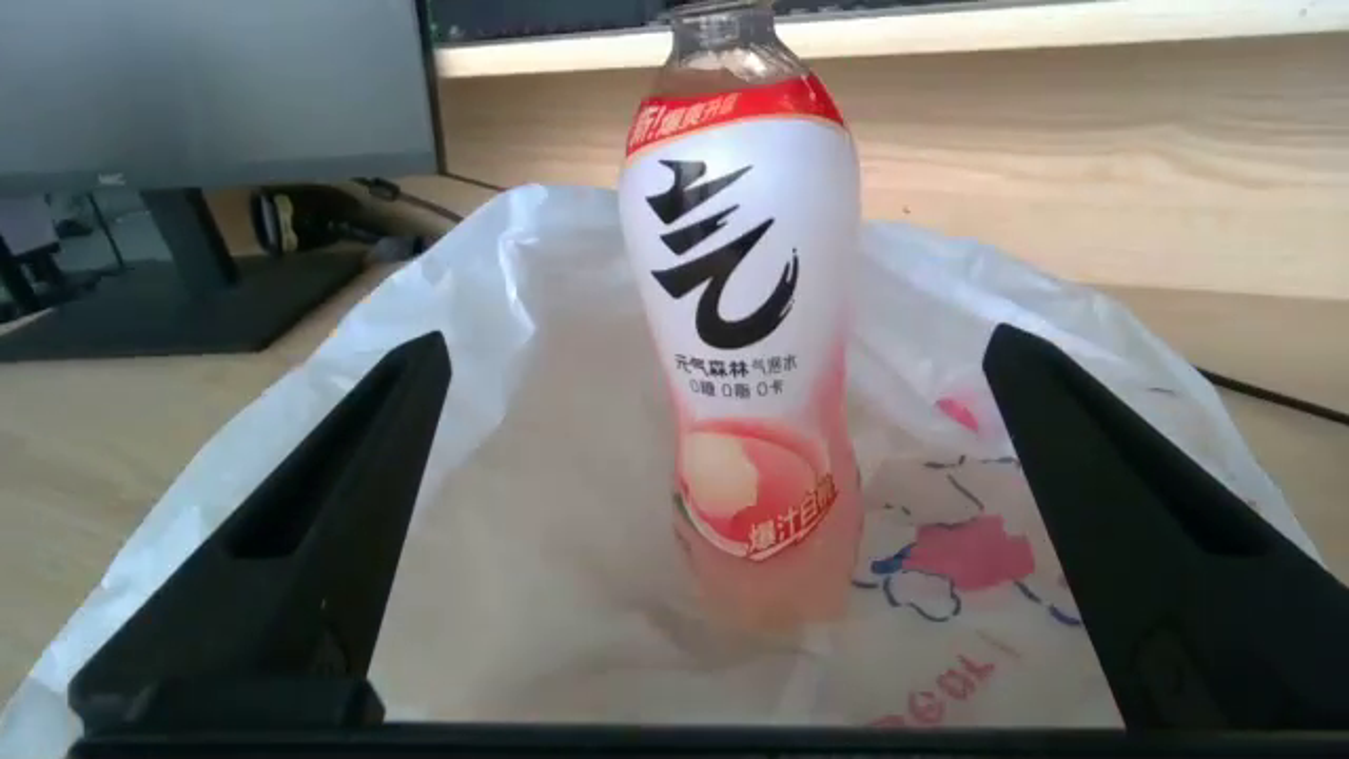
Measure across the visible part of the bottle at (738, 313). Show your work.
Actual size ~ 5.4 cm
Endpoints: (648, 314), (849, 313)
Size in pixels = sqrt((849 - 648)**2 + (314 - 313)**2) = 201 px
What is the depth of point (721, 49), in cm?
16.2
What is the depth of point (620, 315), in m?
0.25
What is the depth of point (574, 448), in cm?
24.4
